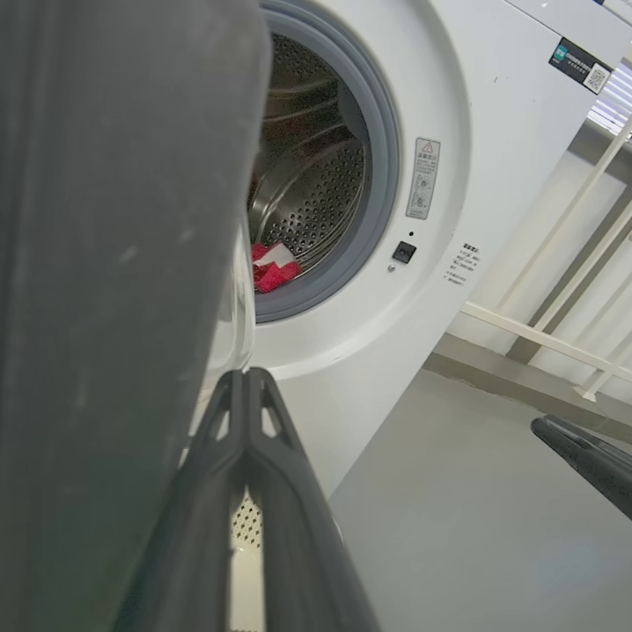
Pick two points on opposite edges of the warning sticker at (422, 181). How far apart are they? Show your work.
Real size ≈ 7.8 cm
Edges: (418, 217), (429, 139)
Size in the image = √((429 − 418)² + (217 − 139)²) = 79 px
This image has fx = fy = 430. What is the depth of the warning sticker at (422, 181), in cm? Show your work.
Depth = focal length × real size / size in the image = 430 × 7.8 / 79 = 42.5 cm
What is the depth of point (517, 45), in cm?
36.9
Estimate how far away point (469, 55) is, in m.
0.370
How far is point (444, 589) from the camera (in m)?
0.644
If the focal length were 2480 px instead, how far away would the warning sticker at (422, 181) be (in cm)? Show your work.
Depth = focal length × real size / size in the image = 2480 × 7.8 / 79 = 244.9 cm
